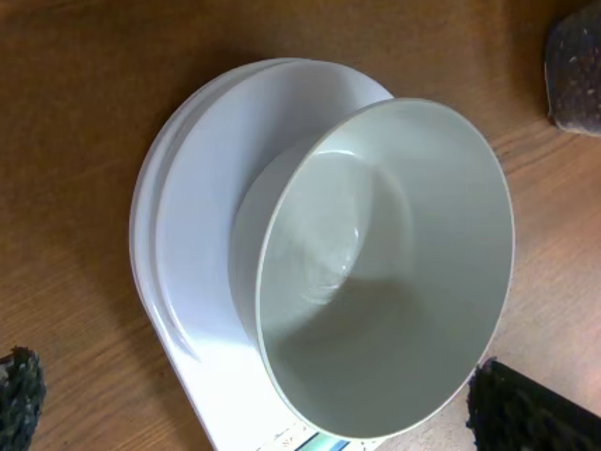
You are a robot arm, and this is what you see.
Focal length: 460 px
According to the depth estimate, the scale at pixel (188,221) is 16.7 centimeters from the camera.
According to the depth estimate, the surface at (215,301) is 17.6 centimeters from the camera.
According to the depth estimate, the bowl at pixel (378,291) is 21.5 centimeters from the camera.
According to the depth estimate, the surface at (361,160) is 19.8 centimeters from the camera.
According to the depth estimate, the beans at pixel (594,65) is 30.1 centimeters from the camera.
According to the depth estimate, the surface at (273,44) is 21.7 centimeters from the camera.
